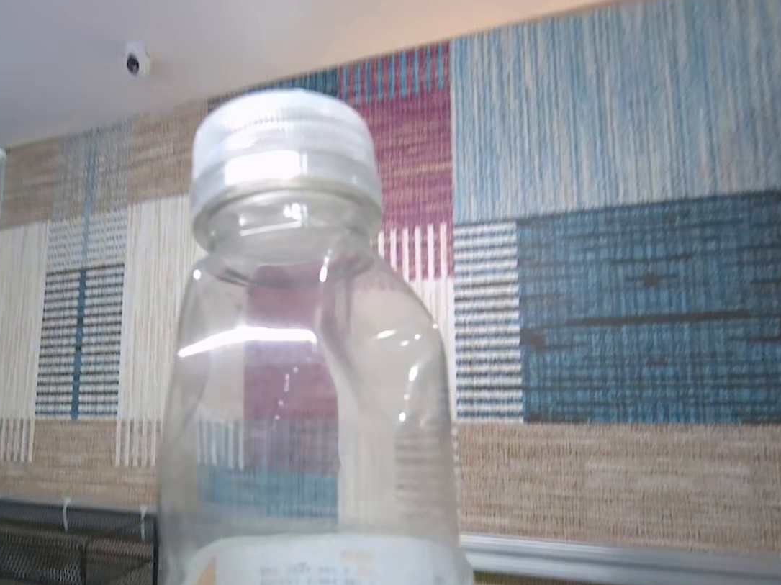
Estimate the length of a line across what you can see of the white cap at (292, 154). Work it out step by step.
Actual span ≈ 3.7 cm
Opposite edges: (192, 159), (373, 151)
Span in pixels = √((373 − 192)² + (159 − 151)²) = 181 px
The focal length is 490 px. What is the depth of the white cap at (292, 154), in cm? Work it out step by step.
Depth = focal length × actual span ÷ span in pixels = 490 × 3.7 ÷ 181 = 10.0 cm
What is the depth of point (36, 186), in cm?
79.8
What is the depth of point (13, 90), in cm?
69.7
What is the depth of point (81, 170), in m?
0.77
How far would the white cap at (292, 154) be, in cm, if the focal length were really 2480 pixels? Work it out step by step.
Depth = focal length × actual span ÷ span in pixels = 2480 × 3.7 ÷ 181 = 50.7 cm
